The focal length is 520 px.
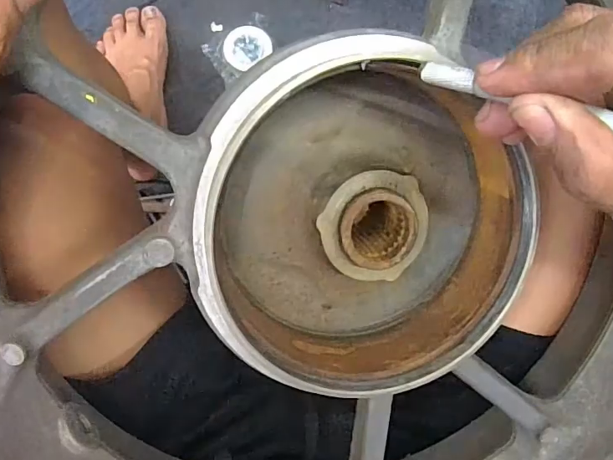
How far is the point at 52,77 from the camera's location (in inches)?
6.16

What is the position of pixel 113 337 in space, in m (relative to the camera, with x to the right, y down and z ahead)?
(-0.104, 0.058, 0.260)

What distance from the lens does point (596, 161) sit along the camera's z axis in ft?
0.41

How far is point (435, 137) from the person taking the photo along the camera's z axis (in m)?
0.24

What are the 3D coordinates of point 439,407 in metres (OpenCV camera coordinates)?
(0.091, 0.115, 0.319)

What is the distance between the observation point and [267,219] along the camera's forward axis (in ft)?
0.75

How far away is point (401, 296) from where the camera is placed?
0.26 metres

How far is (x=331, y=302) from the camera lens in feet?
0.83

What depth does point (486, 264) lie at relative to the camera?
25.1 centimetres

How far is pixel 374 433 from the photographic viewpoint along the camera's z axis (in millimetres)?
246

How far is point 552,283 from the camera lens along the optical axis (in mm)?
296
